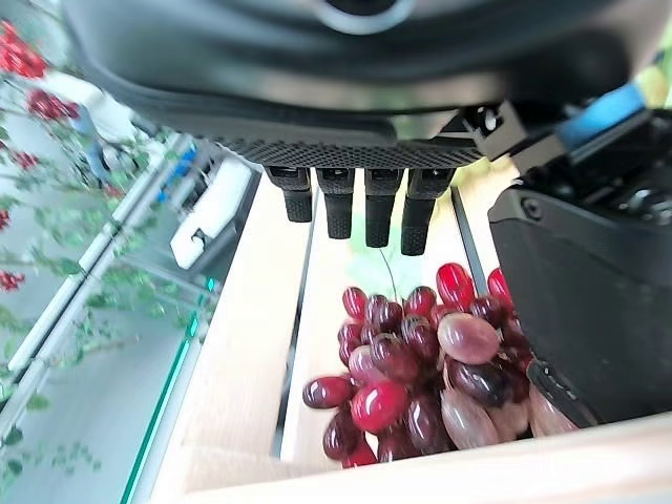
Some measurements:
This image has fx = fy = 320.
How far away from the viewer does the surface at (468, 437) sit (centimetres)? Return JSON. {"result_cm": 11.6}
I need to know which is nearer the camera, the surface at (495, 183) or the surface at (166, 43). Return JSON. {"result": "surface at (166, 43)"}
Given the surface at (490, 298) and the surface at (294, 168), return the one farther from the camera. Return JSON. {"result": "surface at (490, 298)"}
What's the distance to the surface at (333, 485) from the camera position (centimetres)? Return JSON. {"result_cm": 8.8}
